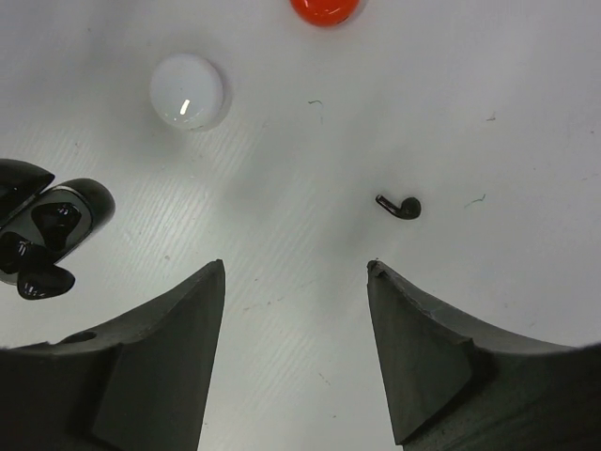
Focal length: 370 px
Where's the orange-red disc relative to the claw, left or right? Right, I think.
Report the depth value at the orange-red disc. That's 234 millimetres.
